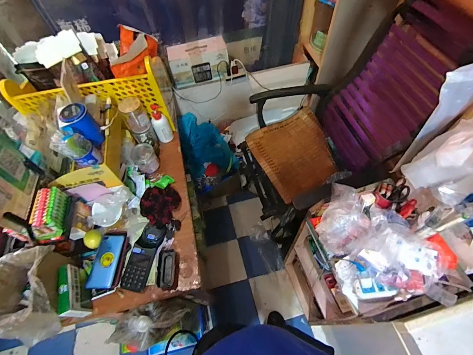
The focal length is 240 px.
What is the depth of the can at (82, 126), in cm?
71.2
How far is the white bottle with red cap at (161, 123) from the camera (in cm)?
96.9
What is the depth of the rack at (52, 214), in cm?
68.1
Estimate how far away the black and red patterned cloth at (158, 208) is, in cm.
83.0
